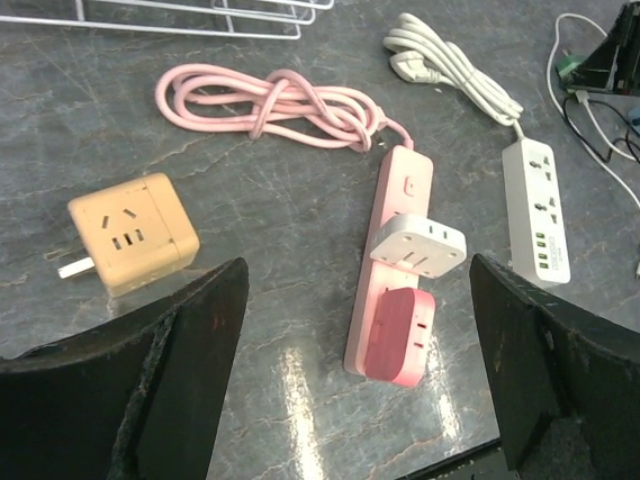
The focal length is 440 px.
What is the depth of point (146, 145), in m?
0.331
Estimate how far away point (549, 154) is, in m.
0.490
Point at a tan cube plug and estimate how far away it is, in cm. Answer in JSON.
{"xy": [137, 234], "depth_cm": 25.7}
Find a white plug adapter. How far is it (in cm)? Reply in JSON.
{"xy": [415, 244], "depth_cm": 32.3}
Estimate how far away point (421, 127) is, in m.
0.459
